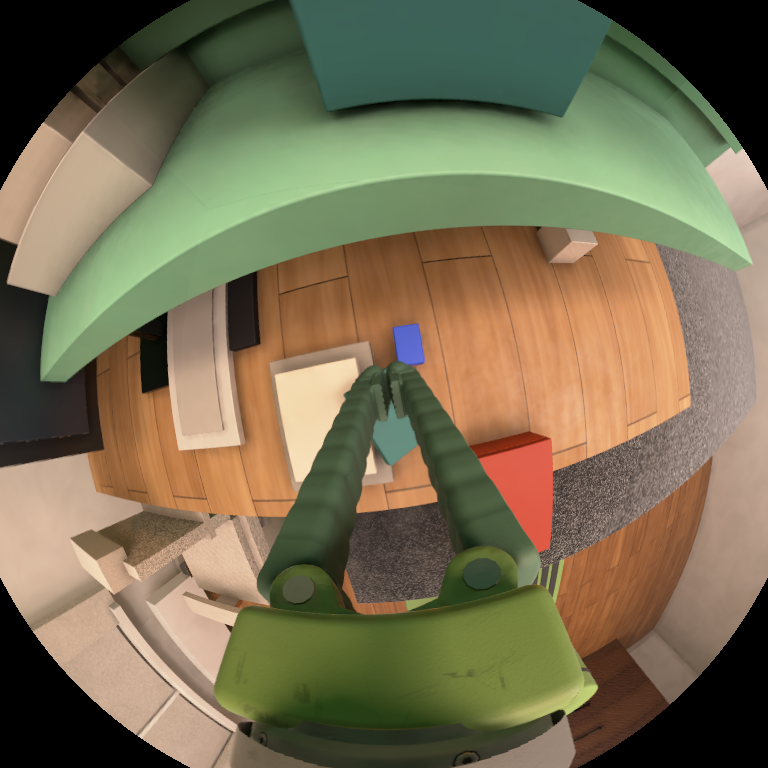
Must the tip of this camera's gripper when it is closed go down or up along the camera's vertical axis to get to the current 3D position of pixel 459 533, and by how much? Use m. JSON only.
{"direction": "down", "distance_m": 0.043}

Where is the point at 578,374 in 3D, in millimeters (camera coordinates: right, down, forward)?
(358, -17, 383)

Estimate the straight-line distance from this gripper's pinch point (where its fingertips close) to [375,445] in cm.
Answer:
14.7

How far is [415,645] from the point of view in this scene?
2.8 cm

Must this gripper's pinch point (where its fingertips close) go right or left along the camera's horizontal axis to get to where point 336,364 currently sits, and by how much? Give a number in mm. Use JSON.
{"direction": "left", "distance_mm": 72}

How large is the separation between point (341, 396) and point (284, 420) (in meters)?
0.098

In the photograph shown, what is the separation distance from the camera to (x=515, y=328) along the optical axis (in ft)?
1.293

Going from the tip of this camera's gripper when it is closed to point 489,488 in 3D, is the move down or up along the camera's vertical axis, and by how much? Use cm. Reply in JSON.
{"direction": "down", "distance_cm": 3.3}

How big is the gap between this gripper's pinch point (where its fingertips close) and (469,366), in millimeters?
214

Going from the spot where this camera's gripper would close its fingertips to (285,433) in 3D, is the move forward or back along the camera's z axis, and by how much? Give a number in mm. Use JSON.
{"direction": "forward", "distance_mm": 136}

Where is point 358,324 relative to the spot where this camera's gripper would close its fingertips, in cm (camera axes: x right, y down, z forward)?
(-4.5, -9.9, 17.9)

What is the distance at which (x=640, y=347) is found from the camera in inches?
14.57

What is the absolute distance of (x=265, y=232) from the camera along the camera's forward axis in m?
0.108

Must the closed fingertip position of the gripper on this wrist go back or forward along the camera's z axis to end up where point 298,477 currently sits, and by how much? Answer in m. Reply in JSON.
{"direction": "forward", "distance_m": 0.133}

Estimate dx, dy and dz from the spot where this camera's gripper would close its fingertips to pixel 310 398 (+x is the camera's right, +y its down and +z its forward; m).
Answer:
(-0.111, 0.019, 0.134)

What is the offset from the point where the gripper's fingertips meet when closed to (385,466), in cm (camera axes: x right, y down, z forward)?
(-0.2, 12.3, 14.6)

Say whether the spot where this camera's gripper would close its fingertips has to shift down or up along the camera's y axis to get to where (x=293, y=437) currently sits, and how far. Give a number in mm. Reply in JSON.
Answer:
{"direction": "down", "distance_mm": 78}

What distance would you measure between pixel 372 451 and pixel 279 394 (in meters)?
0.163

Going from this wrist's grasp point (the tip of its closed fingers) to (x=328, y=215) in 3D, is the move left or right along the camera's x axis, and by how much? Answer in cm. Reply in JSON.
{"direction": "left", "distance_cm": 3.1}

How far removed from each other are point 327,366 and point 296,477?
178 mm
